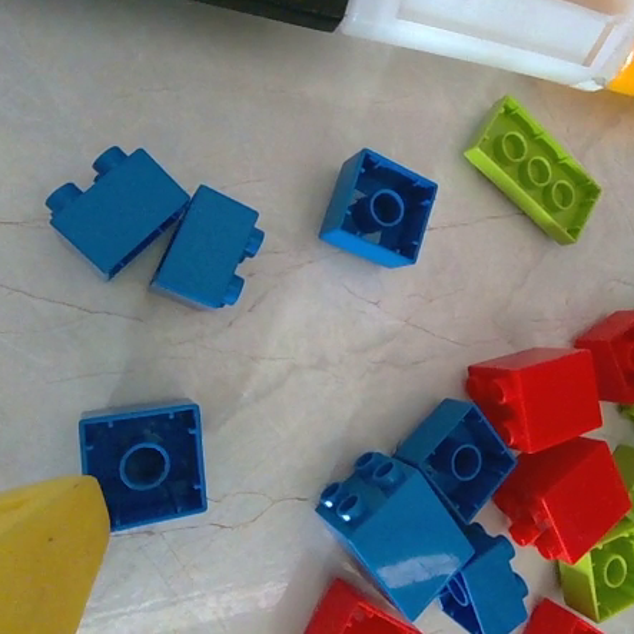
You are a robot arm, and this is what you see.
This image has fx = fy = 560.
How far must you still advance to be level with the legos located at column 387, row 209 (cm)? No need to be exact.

13 centimeters

